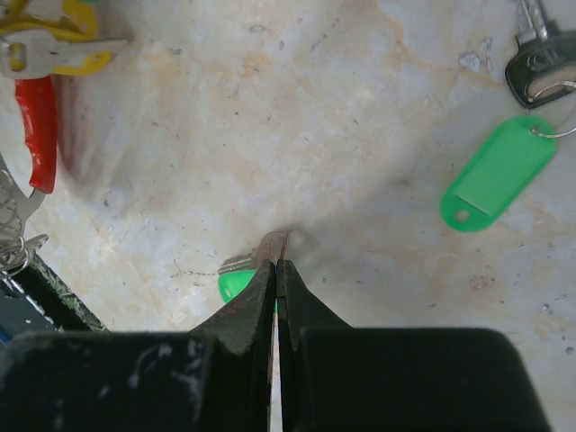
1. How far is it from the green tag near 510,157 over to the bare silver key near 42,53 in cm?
19 centimeters.
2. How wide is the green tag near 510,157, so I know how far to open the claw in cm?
2 centimeters.
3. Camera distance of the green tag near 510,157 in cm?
13 centimeters.
